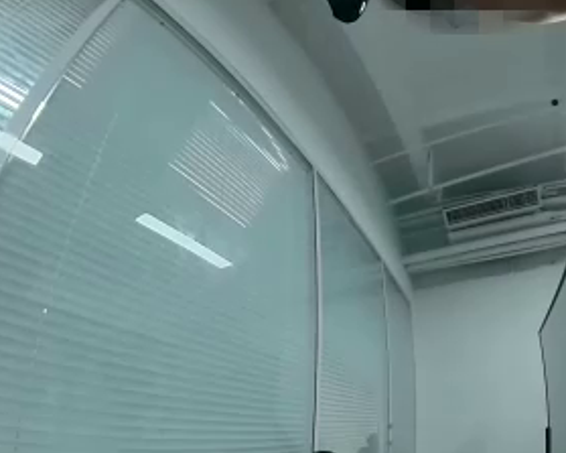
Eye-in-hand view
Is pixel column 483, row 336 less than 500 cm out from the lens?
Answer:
Yes
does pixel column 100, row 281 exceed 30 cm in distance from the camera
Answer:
Yes
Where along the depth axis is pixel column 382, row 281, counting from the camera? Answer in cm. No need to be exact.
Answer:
About 225 cm from the camera.
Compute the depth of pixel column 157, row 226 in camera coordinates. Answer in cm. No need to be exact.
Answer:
Approximately 67 cm.
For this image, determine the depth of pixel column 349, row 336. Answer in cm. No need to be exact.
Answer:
Pixel column 349, row 336 sits about 143 cm away.
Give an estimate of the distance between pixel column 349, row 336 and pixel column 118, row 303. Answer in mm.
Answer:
Looks like 1188 mm.
